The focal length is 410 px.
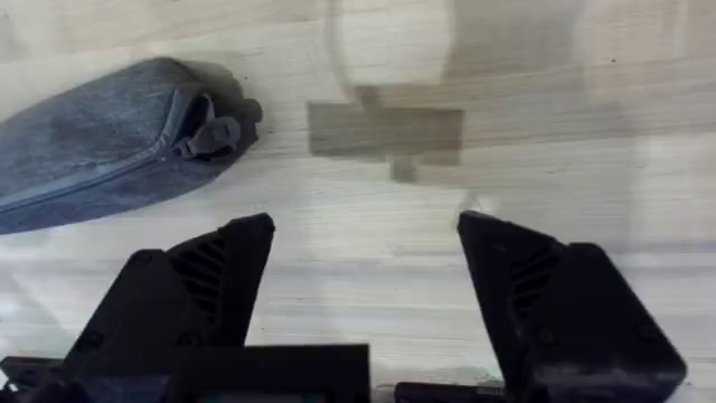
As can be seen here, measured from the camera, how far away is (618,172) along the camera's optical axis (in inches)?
10.29

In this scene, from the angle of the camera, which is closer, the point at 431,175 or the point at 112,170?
the point at 112,170

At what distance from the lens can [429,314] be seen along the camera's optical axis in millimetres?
350

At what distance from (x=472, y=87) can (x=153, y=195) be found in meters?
0.216

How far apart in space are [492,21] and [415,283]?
7.98 inches

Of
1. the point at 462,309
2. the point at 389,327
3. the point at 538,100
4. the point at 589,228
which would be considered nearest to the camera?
the point at 538,100

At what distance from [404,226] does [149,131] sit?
18.2cm

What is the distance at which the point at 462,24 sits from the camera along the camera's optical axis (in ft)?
0.770

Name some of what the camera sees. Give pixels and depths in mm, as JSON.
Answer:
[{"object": "bag", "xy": [106, 141], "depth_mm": 238}]

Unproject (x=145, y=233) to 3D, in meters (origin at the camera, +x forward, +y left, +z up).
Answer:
(0.363, 0.193, -0.034)

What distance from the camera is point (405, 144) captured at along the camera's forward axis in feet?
0.911

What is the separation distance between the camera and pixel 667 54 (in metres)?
0.224

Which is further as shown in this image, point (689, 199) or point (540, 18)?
point (689, 199)

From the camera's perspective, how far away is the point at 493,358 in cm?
36.3

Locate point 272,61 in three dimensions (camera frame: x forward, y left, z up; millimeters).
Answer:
(265, 59, 87)

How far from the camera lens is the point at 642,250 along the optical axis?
11.23 inches

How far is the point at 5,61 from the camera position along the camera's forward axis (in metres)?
0.301

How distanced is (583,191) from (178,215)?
1.023ft
